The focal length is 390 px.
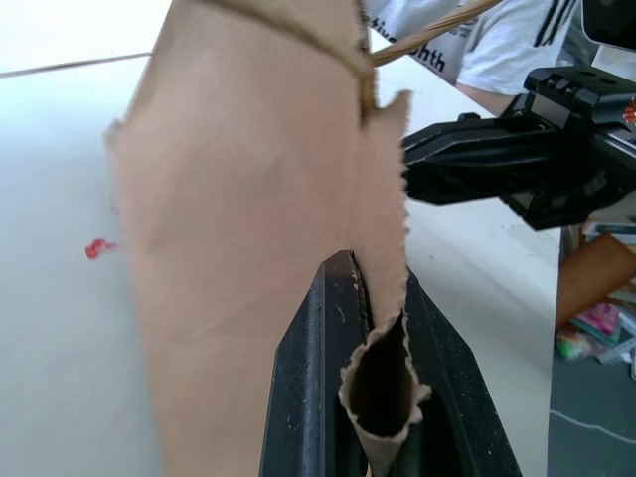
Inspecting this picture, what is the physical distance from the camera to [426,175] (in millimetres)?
146

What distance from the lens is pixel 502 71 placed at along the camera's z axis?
627mm

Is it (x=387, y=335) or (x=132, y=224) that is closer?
(x=387, y=335)

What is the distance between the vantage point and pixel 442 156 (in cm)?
14.2

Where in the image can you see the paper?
[383,382]

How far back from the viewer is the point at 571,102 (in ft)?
0.485

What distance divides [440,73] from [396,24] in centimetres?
12.2

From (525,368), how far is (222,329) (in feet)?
0.720

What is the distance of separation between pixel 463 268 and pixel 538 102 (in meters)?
0.169

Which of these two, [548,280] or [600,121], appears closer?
[600,121]

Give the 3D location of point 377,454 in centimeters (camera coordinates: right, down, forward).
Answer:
(0.8, 3.2, 5.7)

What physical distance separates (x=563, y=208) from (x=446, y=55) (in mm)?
646

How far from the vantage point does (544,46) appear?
1.988 feet

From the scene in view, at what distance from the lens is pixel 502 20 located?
0.607 meters

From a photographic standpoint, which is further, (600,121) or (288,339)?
(600,121)

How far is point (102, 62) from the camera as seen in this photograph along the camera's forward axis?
0.925ft

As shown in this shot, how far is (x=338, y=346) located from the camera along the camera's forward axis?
0.064m

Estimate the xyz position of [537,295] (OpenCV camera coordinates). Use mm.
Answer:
(183, 49, 327)
